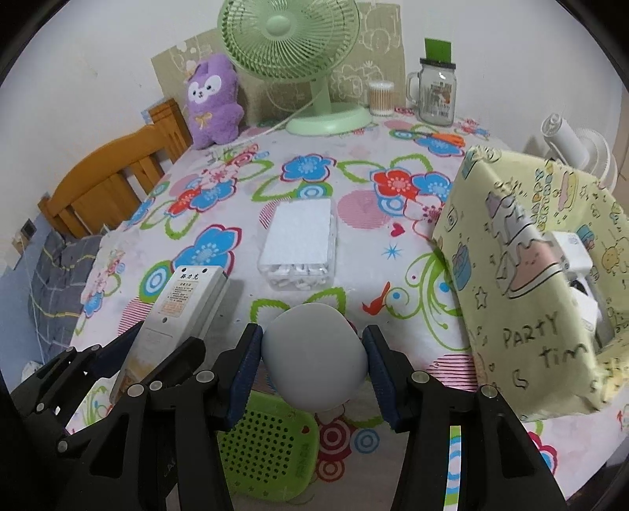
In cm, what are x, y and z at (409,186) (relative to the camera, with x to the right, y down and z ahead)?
(11.3, -9.7, 25.5)

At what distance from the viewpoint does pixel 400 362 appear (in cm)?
8.5

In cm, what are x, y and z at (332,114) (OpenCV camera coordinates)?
(3.8, -29.7, 39.4)

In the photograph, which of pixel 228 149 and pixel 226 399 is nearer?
pixel 226 399

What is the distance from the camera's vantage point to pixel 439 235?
175mm

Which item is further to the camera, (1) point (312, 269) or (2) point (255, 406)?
(1) point (312, 269)

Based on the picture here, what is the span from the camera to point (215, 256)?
232mm

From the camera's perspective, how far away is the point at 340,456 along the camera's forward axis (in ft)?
0.373

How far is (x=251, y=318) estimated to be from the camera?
0.601 ft

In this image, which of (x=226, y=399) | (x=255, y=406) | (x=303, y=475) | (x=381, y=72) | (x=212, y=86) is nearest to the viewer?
(x=226, y=399)

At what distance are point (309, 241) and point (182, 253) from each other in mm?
158

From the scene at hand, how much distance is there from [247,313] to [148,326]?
0.262 feet

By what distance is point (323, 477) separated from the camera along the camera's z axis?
106 mm

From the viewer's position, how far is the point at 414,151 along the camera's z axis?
30.7 centimetres

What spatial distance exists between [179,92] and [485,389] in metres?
0.723

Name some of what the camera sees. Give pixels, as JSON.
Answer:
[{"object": "clear lidded box", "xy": [300, 245]}]

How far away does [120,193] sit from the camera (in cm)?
59.9

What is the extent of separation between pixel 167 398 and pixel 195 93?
558 millimetres
